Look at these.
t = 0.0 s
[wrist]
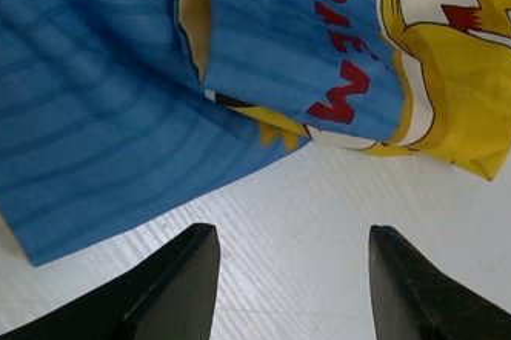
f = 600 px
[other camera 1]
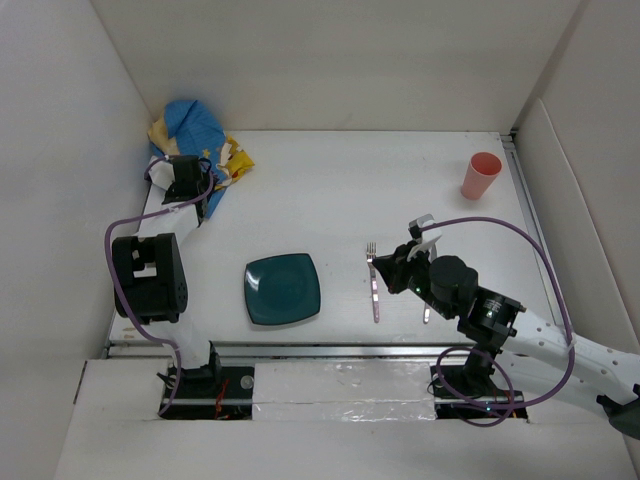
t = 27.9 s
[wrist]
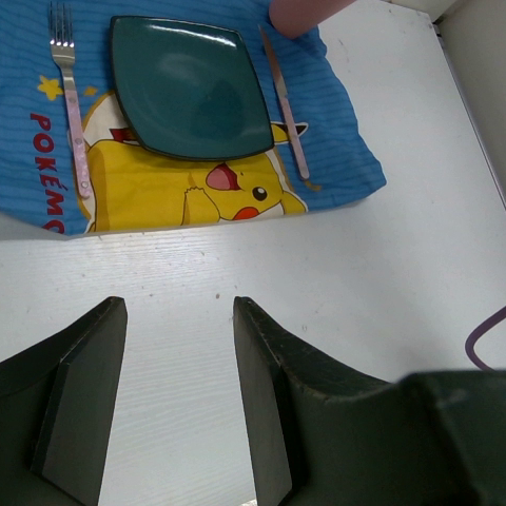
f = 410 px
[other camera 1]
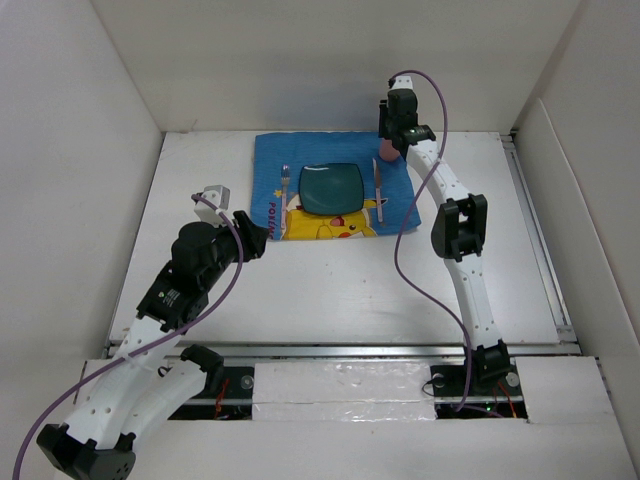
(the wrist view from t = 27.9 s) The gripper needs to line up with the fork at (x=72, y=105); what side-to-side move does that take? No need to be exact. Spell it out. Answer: left eleven centimetres
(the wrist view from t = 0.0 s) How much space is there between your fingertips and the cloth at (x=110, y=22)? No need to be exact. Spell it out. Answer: eight centimetres
